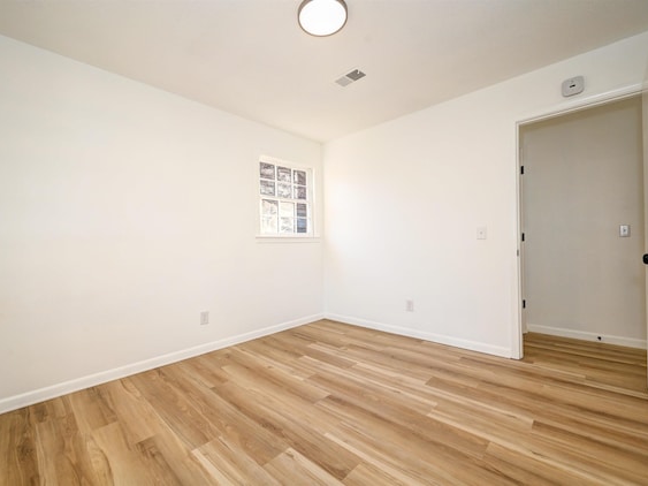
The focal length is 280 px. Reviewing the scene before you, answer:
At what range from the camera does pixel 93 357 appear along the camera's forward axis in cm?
215

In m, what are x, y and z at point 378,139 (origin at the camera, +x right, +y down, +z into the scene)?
(0.67, -1.31, 3.61)

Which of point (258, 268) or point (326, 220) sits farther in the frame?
point (326, 220)

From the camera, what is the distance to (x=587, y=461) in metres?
1.42

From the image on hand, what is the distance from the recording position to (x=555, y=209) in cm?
342

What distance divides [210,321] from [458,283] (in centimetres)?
261

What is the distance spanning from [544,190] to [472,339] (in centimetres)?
203

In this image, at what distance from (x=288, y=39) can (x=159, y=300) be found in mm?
2412

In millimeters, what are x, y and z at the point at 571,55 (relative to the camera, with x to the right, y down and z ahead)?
(1981, -1506, 2370)

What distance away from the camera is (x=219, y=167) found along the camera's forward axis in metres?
3.00

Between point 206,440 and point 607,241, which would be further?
point 607,241

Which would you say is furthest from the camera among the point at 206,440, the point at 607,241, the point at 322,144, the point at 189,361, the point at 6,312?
the point at 322,144

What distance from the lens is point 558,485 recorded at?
1.28 m

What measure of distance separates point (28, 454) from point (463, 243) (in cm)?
354

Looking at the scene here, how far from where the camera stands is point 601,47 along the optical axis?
2.28 metres

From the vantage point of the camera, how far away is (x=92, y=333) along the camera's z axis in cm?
216

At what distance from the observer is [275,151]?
11.8ft

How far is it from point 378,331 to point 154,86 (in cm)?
354

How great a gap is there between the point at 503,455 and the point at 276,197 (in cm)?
319

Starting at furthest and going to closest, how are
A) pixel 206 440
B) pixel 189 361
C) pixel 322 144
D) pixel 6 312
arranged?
pixel 322 144 > pixel 189 361 > pixel 6 312 > pixel 206 440

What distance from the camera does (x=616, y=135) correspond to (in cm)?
307

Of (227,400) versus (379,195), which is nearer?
(227,400)

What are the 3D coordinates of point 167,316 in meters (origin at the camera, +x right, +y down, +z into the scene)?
(-1.48, 0.69, 2.58)
